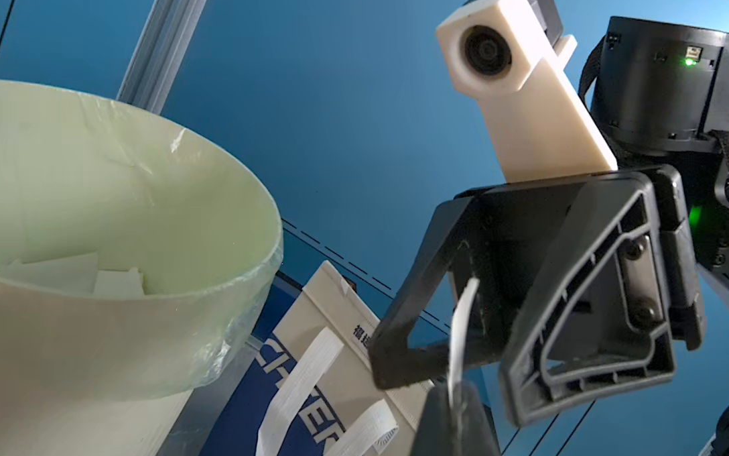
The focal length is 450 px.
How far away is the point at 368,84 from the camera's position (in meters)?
0.668

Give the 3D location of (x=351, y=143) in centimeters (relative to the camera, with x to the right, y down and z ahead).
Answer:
(-1.6, -12.4, 70.3)

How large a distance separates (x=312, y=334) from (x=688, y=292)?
1.207 feet

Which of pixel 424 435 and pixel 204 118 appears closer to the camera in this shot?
pixel 424 435

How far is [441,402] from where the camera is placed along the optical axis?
91 mm

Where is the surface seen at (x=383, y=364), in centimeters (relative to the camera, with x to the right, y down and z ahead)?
(0.8, 4.0, 15.5)

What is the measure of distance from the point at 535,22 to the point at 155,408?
36.0 cm

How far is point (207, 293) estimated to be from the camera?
326 millimetres

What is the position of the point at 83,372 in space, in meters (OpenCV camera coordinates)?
(-0.150, 0.071, 0.302)

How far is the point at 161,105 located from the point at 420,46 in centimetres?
42.7

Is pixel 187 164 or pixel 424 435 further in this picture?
pixel 187 164

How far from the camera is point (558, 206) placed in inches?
6.63

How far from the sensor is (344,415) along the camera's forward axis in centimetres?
44.3

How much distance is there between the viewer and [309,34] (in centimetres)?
67.5

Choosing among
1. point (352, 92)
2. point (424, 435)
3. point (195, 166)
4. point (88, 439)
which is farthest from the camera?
point (352, 92)

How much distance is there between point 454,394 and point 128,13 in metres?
0.746

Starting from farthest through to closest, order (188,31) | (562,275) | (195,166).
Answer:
(188,31), (195,166), (562,275)

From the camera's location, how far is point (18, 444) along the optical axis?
0.335m

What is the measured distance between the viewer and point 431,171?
26.58 inches

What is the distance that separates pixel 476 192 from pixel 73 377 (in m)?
0.247

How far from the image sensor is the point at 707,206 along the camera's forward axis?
0.213m

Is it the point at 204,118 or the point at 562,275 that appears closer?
the point at 562,275

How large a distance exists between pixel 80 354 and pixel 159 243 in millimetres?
258
